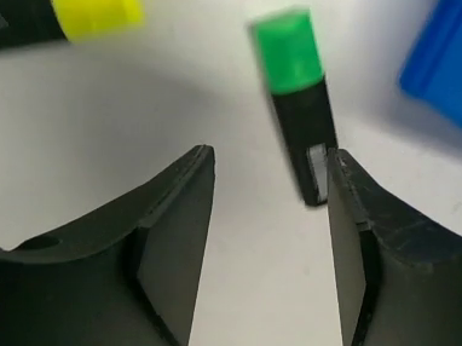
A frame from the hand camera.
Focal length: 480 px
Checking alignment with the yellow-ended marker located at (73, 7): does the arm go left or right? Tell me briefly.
Looks like left.

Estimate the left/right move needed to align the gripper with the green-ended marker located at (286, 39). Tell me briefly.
It comes to 0.5 centimeters right.

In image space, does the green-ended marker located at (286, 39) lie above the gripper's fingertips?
Yes.

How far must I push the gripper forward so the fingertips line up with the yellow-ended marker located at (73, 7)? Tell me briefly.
6.7 centimeters ahead.

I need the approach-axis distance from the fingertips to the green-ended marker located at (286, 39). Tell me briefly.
Roughly 7.5 centimeters ahead of the tips.

